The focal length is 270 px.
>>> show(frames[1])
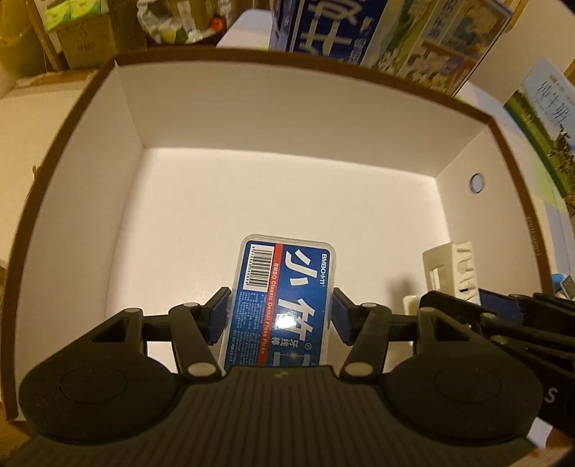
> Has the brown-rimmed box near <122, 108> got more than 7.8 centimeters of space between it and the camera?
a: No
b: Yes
b
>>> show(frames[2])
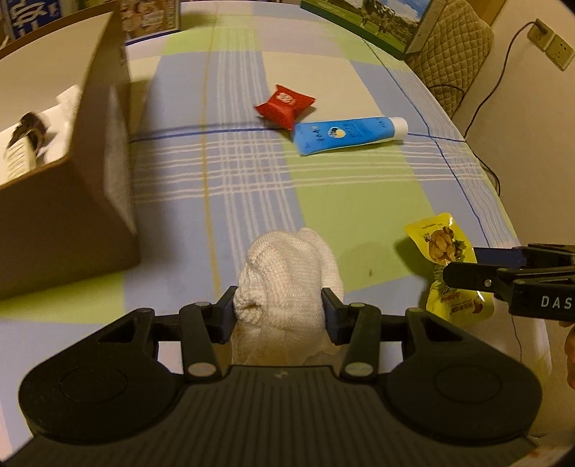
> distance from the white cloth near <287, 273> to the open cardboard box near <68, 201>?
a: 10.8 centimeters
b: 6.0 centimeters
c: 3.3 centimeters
a
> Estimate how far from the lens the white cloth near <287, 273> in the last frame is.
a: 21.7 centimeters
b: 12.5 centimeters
b
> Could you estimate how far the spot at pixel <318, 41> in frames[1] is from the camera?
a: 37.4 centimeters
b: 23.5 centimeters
b
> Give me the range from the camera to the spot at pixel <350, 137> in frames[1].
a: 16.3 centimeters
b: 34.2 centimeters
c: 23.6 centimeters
c
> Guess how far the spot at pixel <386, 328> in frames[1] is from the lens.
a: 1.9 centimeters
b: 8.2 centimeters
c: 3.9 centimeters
b
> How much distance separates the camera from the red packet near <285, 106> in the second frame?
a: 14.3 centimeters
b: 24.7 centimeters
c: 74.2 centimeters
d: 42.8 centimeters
b
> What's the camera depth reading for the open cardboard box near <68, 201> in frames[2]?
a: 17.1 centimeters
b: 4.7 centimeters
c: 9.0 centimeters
c
